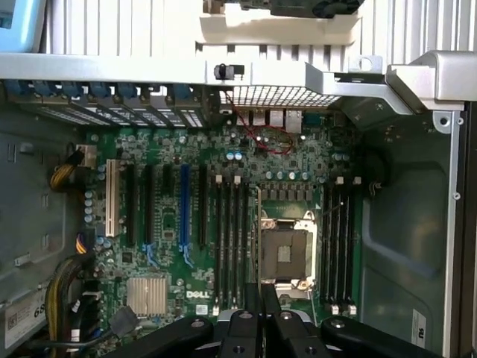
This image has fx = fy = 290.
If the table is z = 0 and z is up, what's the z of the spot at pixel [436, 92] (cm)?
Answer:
16.0
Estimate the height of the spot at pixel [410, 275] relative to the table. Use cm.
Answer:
9.2
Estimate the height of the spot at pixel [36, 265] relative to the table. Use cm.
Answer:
6.9
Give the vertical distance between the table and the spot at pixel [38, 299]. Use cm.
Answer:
6.2
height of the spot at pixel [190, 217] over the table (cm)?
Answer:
0.0
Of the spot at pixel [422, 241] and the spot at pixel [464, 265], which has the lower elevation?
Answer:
spot at pixel [422, 241]
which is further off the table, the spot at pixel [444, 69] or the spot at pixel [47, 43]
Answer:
spot at pixel [444, 69]
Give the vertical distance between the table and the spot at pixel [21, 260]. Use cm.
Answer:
8.9
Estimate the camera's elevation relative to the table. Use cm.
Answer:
34.5
